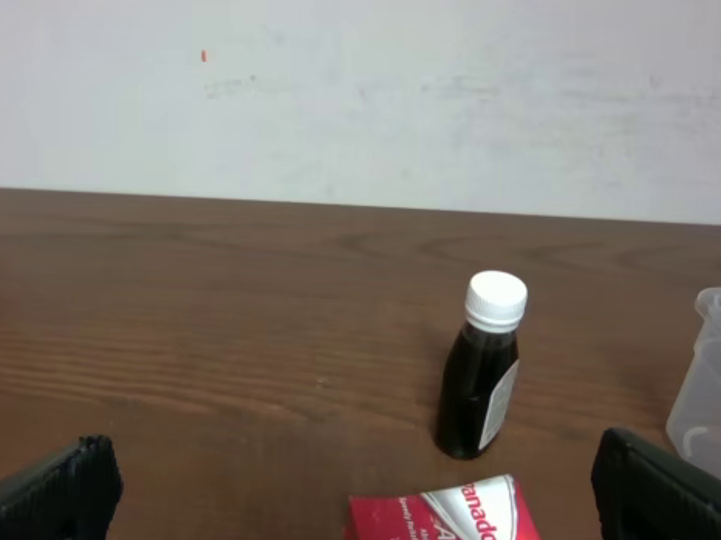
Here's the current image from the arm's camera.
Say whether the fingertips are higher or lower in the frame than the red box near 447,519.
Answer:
higher
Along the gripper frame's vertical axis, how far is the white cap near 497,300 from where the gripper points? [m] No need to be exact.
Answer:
0.05 down
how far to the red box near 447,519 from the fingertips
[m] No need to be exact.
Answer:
0.16
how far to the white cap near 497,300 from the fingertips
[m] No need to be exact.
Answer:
0.18
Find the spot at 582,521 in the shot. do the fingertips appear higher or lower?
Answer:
higher
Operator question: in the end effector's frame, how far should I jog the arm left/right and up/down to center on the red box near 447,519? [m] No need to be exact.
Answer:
0.05 right, then 0.13 down
